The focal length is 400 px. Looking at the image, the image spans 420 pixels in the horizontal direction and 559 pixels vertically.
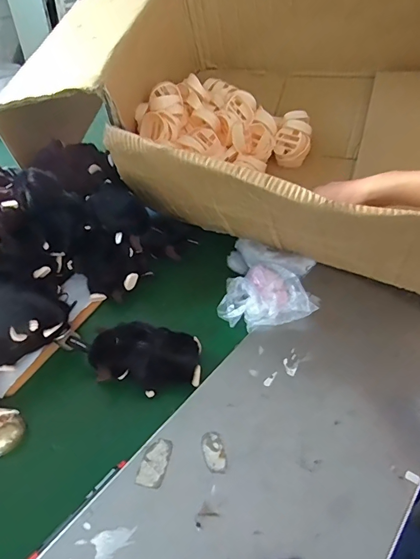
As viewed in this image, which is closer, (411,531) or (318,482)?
(318,482)

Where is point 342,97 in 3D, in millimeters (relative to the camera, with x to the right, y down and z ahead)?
(257, -351, 768)

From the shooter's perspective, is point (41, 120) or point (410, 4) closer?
point (410, 4)

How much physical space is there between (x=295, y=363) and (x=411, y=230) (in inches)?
7.94

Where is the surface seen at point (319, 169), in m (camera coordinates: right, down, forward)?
(0.204, -0.205, 0.739)

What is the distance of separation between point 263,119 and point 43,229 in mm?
422

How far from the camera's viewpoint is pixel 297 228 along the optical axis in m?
0.511

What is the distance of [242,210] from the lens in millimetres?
534

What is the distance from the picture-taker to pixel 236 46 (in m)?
0.815

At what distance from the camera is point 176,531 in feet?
1.198

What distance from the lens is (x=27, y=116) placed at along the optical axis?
75.3cm

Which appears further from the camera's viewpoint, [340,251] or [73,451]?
[340,251]

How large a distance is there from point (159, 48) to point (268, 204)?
430mm

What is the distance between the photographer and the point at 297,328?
1.761ft

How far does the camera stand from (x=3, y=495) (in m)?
0.416

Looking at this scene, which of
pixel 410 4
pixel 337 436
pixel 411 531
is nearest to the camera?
pixel 337 436

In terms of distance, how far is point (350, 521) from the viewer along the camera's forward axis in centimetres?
37.2

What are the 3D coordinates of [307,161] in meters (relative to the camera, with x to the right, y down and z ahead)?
(0.182, -0.222, 0.746)

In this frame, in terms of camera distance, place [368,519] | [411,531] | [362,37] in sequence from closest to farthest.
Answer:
[368,519]
[411,531]
[362,37]

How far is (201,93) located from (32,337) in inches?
19.94

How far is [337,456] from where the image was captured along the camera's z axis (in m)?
0.411

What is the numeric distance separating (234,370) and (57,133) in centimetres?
61.0

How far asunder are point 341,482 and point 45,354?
0.379 meters
